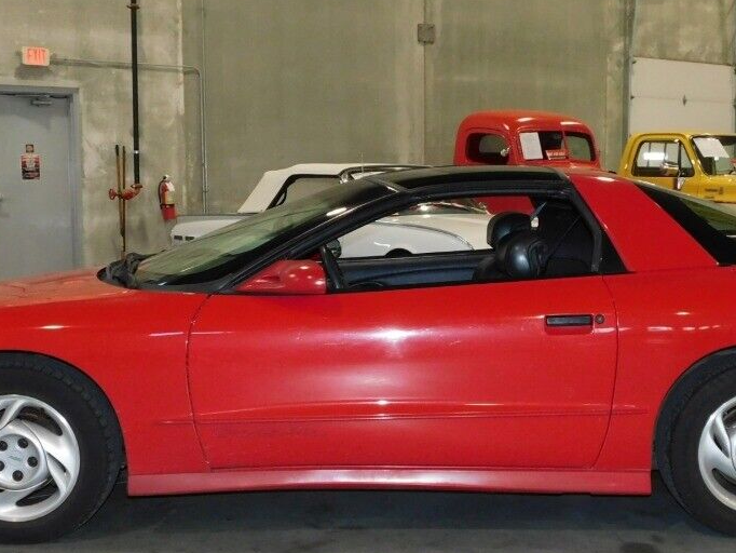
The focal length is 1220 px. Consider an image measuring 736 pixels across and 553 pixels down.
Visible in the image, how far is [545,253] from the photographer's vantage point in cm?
437

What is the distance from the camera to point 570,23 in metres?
17.0

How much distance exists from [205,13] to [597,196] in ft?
32.2

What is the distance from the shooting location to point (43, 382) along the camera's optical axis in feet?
13.3

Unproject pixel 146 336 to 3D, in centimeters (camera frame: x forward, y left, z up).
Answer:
(403, 73, -20)

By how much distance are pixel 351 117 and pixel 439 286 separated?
35.1 feet

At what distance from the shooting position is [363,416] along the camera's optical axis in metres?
4.01

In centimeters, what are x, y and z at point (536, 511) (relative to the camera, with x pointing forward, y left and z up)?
(454, -64, -88)

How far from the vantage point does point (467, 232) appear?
28.5 ft

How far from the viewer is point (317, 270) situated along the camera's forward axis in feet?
13.2

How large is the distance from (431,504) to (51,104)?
907 centimetres

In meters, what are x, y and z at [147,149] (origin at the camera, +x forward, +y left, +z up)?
(13.12, 2.35, 1.35)

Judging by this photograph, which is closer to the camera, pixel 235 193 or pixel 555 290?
pixel 555 290

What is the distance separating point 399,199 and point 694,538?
158 centimetres

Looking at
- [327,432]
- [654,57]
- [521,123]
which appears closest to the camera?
[327,432]

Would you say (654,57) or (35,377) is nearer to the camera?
(35,377)

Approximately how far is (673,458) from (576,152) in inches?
352

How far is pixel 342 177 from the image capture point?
35.0 feet

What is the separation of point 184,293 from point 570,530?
1604mm

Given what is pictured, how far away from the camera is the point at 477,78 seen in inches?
627

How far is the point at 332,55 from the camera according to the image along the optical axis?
14.5m

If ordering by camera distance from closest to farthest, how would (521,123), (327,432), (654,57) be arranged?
(327,432), (521,123), (654,57)

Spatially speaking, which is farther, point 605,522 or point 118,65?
point 118,65
